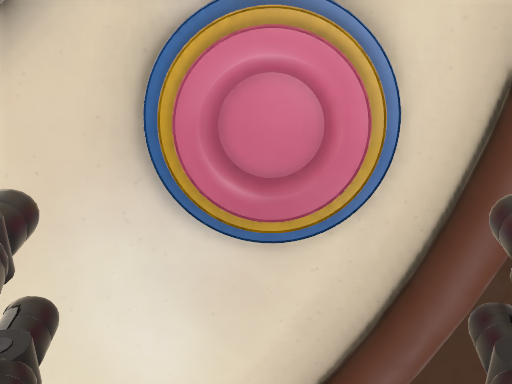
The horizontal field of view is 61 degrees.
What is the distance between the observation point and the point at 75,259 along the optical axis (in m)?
0.251

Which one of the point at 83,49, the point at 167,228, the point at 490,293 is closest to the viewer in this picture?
the point at 83,49

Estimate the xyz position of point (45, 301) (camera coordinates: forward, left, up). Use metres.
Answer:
(0.139, 0.068, -0.035)

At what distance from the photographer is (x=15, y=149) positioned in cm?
23.0

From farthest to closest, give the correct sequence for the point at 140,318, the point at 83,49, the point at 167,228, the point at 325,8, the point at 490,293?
1. the point at 490,293
2. the point at 140,318
3. the point at 167,228
4. the point at 83,49
5. the point at 325,8

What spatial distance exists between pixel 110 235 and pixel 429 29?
0.198 meters

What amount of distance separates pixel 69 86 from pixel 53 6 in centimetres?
3.7

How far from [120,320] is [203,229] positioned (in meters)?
0.081

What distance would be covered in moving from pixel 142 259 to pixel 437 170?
17.0cm

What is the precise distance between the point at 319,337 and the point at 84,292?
144 mm

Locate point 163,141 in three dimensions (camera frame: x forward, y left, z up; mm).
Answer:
(207, 44, 24)

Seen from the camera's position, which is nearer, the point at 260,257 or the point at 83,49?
the point at 83,49

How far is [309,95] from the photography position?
0.664 feet

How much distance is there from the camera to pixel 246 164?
0.703 ft

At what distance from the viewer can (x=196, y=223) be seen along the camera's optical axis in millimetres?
242

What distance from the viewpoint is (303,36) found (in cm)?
18.6

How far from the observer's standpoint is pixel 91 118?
0.734ft

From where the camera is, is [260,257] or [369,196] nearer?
[369,196]

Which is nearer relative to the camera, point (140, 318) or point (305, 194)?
point (305, 194)

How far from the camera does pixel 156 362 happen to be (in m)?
0.274

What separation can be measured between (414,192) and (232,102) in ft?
0.358

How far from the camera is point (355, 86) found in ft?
0.630

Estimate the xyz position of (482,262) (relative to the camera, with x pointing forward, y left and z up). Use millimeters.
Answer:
(222, -116, -36)
